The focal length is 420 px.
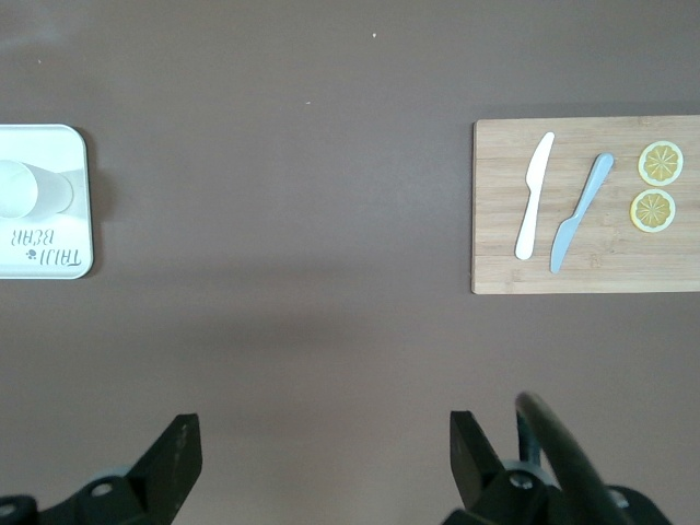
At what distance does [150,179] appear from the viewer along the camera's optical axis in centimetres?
60.4

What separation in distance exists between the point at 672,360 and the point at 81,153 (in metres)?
0.900

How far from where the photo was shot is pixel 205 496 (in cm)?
65.7

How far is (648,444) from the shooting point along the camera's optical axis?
623mm

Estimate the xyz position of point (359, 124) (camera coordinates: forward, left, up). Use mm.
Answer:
(585, -9, 194)

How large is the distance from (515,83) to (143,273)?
1.940 feet

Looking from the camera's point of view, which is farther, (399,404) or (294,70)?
(399,404)

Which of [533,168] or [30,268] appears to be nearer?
[533,168]

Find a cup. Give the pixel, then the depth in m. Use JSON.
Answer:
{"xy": [32, 191], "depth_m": 0.576}

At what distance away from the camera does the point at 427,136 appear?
584mm

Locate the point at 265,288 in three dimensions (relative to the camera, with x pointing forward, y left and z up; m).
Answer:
(0.616, 0.127, -0.035)

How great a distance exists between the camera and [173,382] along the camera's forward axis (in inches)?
25.10

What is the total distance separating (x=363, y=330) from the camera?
618 mm

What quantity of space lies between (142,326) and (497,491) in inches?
24.96

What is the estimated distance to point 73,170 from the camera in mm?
601

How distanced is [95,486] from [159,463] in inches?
0.67

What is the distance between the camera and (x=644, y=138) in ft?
1.856
